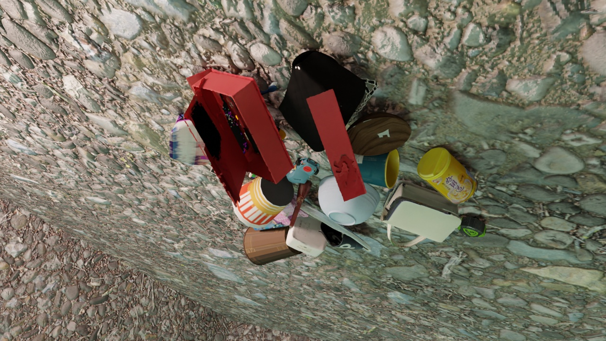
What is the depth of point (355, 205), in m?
0.995
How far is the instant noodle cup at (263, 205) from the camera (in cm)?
108.4
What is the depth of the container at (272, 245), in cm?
133.1
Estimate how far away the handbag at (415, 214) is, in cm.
97.3
